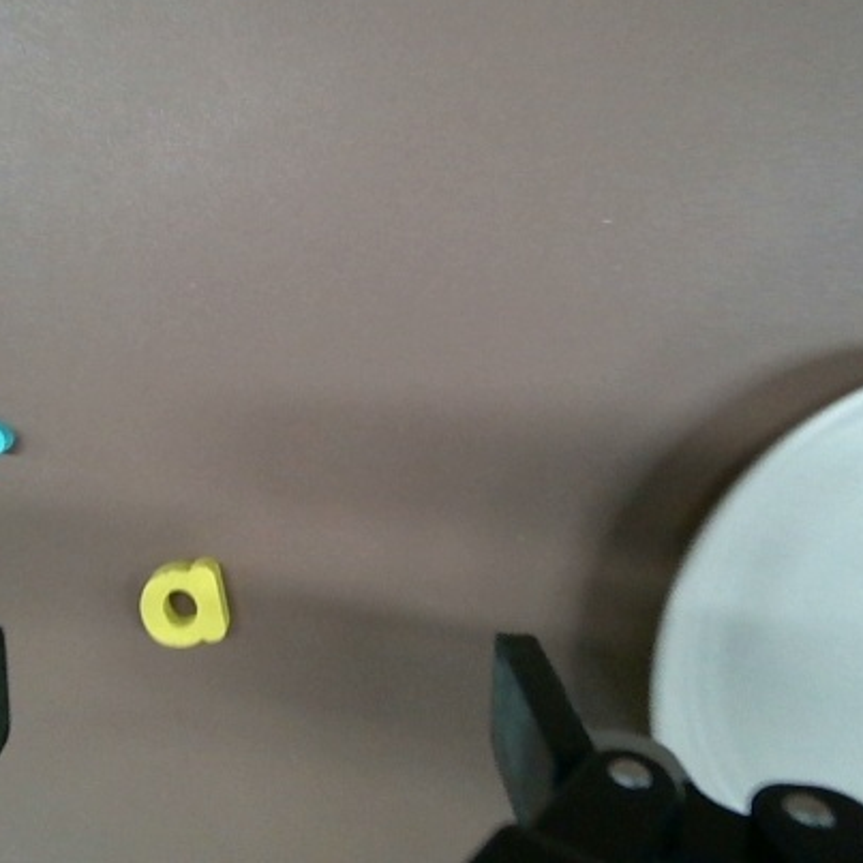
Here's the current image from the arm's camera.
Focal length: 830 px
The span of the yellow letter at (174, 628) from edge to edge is 2.7 cm.
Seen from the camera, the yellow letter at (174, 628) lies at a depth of 25.3 cm.
